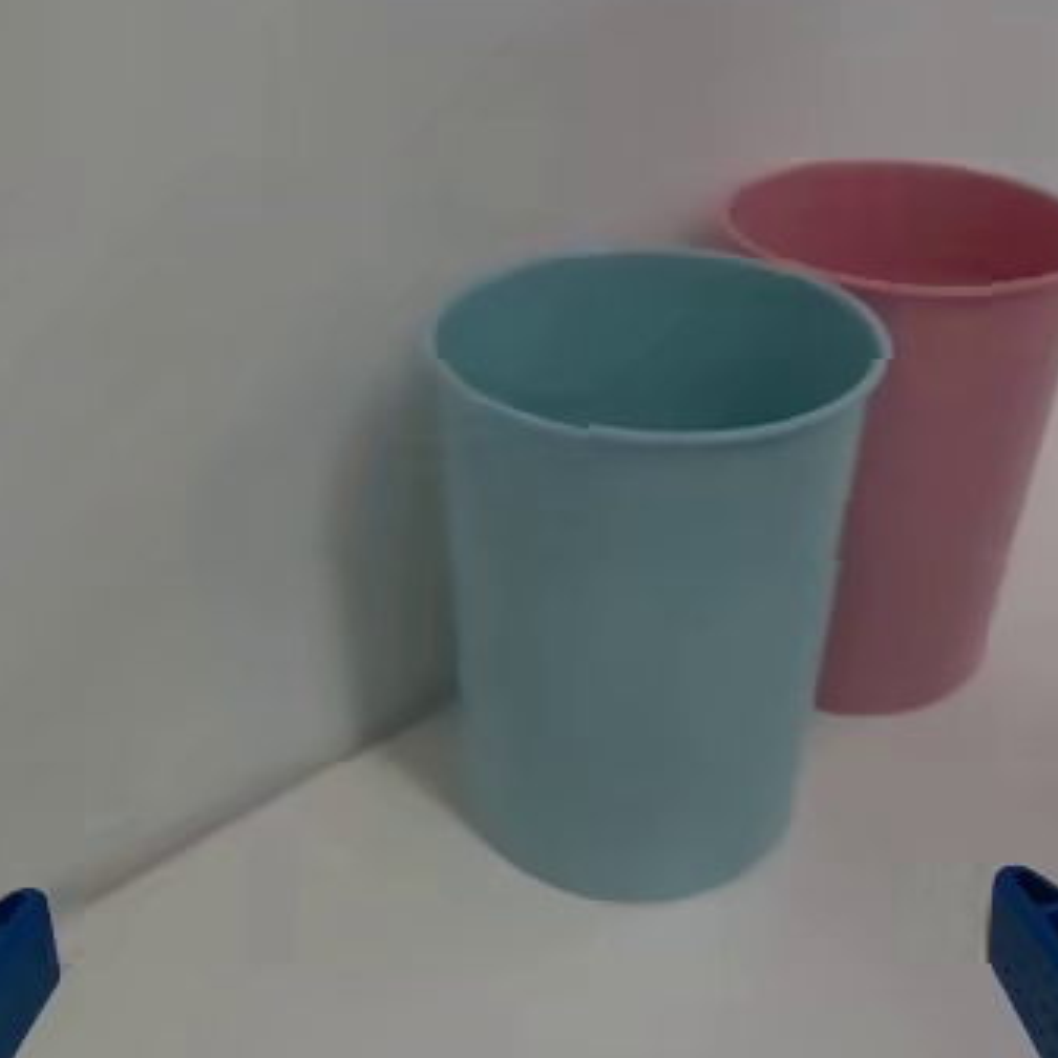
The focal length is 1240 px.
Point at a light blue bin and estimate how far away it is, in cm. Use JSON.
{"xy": [643, 590], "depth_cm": 41.8}
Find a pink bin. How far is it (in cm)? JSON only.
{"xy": [936, 464], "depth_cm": 52.1}
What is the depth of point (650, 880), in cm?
50.3
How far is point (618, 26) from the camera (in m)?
0.510
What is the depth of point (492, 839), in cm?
54.0
